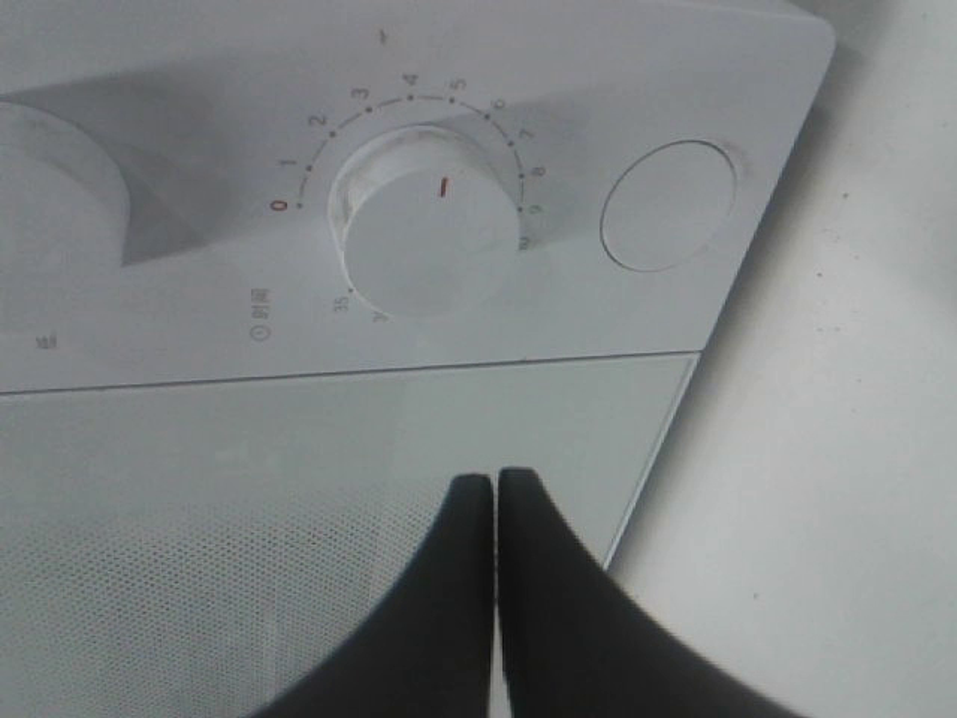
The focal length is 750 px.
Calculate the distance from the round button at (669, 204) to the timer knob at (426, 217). around 6.5 centimetres
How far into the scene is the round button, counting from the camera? around 17.5 centimetres
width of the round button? around 3.4 centimetres
